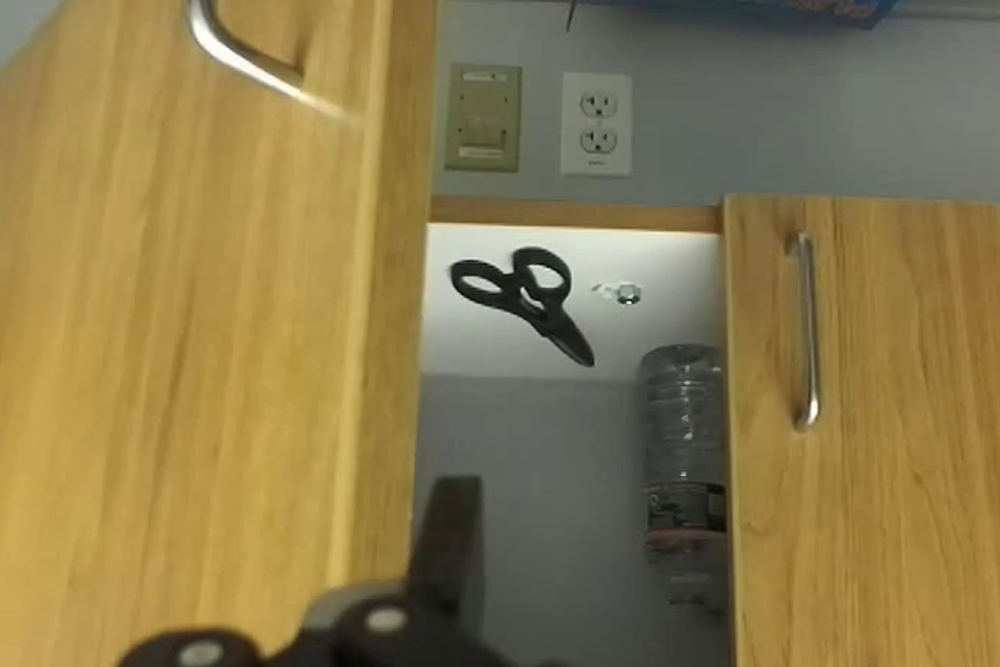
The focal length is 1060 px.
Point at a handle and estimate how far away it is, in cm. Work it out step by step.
Location: (801, 246)
Edge pixels: (800, 230), (808, 428)
Span in pixels = √((808 - 800)² + (428 - 230)²) = 198 px
True span ≈ 11.2 cm
Distance = focal length × true span / span in pixels = 1060 × 11.2 / 198 = 60.0 cm
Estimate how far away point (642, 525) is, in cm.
82.2
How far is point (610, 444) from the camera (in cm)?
83.9
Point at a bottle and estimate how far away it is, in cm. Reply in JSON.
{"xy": [678, 369], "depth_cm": 79.1}
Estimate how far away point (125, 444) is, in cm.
29.2
